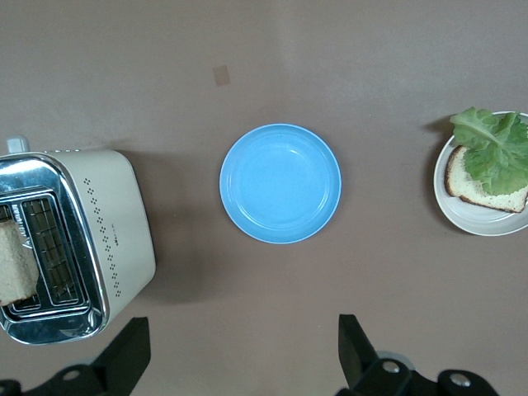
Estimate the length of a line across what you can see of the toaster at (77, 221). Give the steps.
Actual size ≈ 25.6 cm
Opposite edges: (77, 150), (77, 339)
Size in the image = 339 − 150 = 189 px
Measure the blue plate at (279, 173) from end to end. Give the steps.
Actual size ≈ 19.9 cm
Opposite edges: (219, 183), (341, 183)
Size in the image = 341 − 219 = 122 px
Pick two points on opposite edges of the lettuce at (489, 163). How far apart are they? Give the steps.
Actual size ≈ 12.8 cm
Opposite edges: (489, 111), (489, 193)
Size in the image = 193 − 111 = 82 px
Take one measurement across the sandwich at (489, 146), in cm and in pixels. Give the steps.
Actual size ≈ 14.6 cm
Opposite edges: (484, 206), (493, 114)
Size in the image = √((493 − 484)² + (206 − 114)²) = 92 px
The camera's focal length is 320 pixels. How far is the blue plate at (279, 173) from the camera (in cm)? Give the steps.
Distance = focal length × actual size ÷ size in the image = 320 × 19.9 ÷ 122 = 52.2 cm
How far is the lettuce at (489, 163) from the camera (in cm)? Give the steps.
Distance = focal length × actual size ÷ size in the image = 320 × 12.8 ÷ 82 = 50.0 cm
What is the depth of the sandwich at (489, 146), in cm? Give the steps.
Distance = focal length × actual size ÷ size in the image = 320 × 14.6 ÷ 92 = 50.8 cm
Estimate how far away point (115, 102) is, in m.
0.54
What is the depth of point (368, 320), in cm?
58.5
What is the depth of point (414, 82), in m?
0.51
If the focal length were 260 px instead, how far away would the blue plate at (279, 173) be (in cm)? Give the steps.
Distance = focal length × actual size ÷ size in the image = 260 × 19.9 ÷ 122 = 42.4 cm
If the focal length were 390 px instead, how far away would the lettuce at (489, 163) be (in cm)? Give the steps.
Distance = focal length × actual size ÷ size in the image = 390 × 12.8 ÷ 82 = 60.9 cm
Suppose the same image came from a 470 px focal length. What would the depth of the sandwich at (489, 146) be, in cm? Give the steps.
Distance = focal length × actual size ÷ size in the image = 470 × 14.6 ÷ 92 = 74.6 cm
